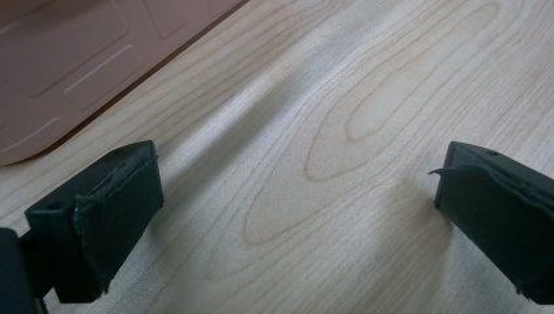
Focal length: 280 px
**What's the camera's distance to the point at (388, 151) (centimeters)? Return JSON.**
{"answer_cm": 10.4}

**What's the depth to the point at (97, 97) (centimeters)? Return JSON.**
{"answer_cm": 10.2}

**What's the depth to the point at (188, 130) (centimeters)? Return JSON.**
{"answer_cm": 10.7}

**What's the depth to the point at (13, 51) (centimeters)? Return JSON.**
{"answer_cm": 7.3}

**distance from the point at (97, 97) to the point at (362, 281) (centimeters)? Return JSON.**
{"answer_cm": 11.1}

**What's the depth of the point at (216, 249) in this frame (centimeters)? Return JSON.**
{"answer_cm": 9.1}

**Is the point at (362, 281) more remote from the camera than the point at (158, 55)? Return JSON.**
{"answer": false}

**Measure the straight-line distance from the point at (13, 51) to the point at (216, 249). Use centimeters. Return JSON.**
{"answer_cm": 7.7}

